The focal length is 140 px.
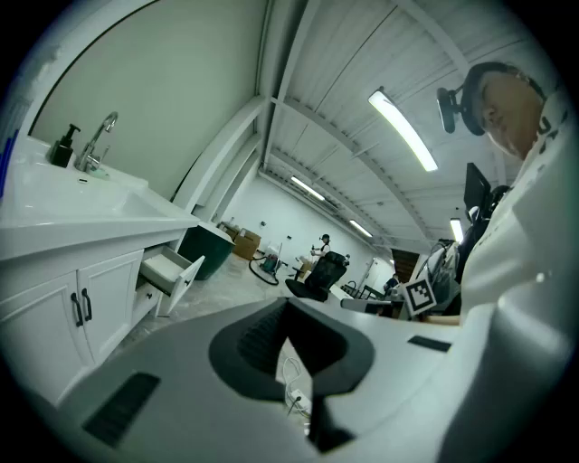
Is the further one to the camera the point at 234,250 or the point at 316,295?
the point at 234,250

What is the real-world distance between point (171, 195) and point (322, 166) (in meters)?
3.044

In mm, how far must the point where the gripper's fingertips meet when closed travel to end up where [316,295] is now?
1895

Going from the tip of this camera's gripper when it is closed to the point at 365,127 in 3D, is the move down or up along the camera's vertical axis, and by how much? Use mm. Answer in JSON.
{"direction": "up", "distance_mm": 1596}

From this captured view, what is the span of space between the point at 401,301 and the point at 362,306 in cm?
8.1

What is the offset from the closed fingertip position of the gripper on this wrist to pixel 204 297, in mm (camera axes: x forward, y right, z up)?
(1098, -855, -622)

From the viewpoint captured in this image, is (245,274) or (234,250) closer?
(245,274)

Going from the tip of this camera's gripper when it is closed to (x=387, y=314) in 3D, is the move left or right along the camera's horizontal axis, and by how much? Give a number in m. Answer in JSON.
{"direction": "right", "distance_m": 0.193}

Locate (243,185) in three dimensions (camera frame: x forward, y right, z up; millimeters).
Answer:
(3641, -1219, 1317)

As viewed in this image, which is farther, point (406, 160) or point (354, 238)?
point (354, 238)

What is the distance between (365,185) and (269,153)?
8.329ft

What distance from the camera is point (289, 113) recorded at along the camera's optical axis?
1979 millimetres

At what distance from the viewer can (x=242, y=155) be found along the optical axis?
7.954 ft

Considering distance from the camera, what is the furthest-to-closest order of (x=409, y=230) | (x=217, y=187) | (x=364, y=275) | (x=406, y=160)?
(x=364, y=275) → (x=409, y=230) → (x=217, y=187) → (x=406, y=160)

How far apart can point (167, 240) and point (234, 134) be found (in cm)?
164.4

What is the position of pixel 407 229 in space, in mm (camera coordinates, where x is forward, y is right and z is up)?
(3261, 3537, 97)

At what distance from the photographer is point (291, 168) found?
3531mm

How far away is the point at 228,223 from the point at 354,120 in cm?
332.4

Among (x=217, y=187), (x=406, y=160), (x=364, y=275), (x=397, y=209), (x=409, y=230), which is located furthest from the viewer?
(x=364, y=275)

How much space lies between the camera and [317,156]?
2.832m

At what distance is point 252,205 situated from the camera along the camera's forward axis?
4.338 meters

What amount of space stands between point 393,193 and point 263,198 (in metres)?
3.600

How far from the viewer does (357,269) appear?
15.054 ft

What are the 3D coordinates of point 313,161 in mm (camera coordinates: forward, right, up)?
(3062, 636, 1727)

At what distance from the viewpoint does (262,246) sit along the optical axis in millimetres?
4473

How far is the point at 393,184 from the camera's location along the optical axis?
86.43 inches

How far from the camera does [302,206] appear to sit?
181.91 inches
